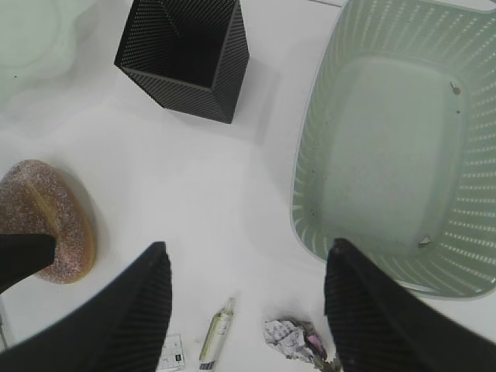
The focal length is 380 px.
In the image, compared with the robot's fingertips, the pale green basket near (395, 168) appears higher.
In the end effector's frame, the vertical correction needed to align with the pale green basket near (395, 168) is 6.7 cm down.
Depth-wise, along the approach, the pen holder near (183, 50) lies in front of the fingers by 28.9 cm.
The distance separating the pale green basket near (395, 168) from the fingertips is 26.2 cm.
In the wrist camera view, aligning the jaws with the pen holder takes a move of 5.5 cm to the left and 2.6 cm up.
